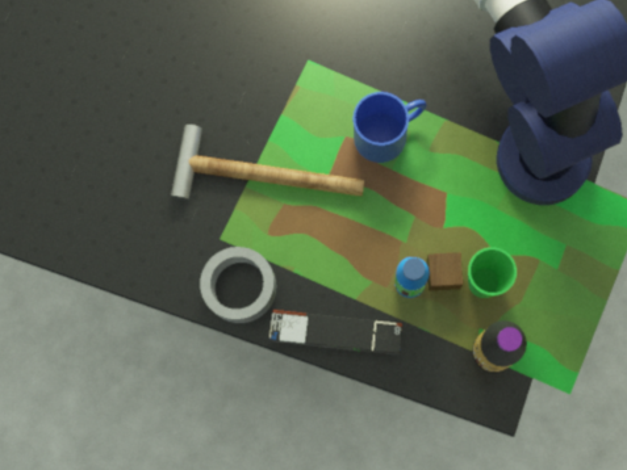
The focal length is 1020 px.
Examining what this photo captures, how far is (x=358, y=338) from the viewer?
145.4cm

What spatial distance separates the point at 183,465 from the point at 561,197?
104.5cm

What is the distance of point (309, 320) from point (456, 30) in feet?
1.677

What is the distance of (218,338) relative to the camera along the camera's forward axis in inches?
85.88

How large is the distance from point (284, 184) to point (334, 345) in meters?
0.254

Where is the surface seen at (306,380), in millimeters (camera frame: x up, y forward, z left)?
(-303, 2155, 13)

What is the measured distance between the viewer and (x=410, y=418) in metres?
2.128

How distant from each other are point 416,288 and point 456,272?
0.079 metres

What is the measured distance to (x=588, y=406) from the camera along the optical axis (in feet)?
6.935

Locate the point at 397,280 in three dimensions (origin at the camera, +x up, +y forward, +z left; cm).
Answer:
(-6.4, 142.9, -11.8)

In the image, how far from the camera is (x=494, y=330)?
4.395ft

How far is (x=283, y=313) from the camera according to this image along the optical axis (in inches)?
57.74

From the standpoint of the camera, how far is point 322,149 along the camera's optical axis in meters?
1.552

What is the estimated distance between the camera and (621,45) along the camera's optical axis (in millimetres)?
1166

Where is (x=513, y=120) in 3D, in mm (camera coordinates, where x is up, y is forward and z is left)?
(156, 1369, -271)

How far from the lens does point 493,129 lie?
1.546 meters
